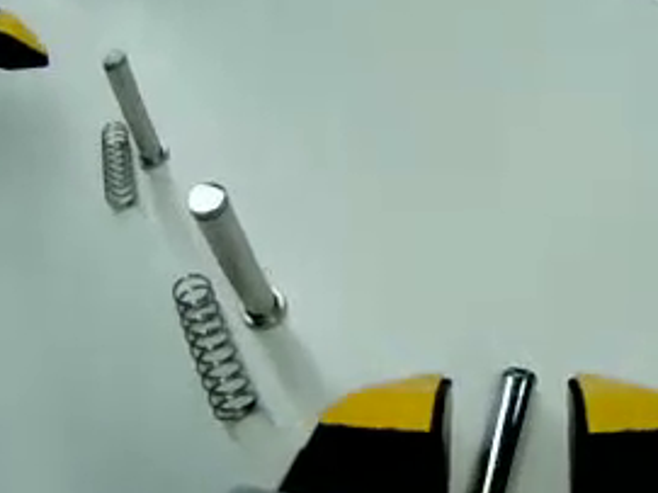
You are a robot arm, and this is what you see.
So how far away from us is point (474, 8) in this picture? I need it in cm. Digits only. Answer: 29.4
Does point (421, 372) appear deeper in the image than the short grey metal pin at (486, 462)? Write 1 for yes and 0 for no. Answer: 1
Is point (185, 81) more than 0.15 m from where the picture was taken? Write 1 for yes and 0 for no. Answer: 1
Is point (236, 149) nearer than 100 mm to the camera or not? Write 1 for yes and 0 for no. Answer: 0
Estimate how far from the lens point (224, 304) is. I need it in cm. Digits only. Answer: 18.9
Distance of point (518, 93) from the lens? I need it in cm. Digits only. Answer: 23.4
